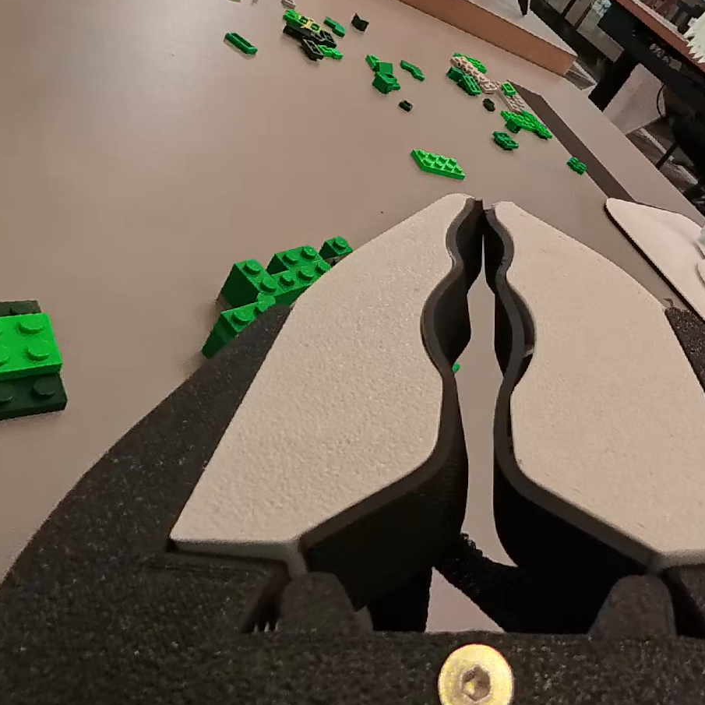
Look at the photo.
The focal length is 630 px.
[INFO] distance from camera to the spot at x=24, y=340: 16.7 cm.
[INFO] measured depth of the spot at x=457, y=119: 42.5 cm.
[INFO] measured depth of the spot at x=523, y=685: 5.3 cm.
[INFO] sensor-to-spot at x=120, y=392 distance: 17.7 cm.
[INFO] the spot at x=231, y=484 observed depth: 7.6 cm.
